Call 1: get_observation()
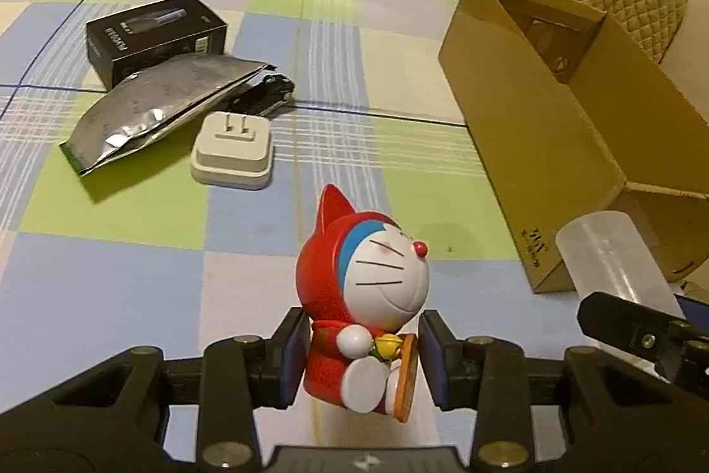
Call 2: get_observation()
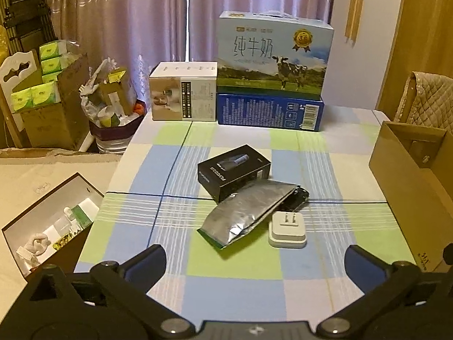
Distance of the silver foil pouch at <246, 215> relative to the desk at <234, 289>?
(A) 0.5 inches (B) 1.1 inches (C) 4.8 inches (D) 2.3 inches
C
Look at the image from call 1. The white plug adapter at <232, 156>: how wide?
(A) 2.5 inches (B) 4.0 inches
A
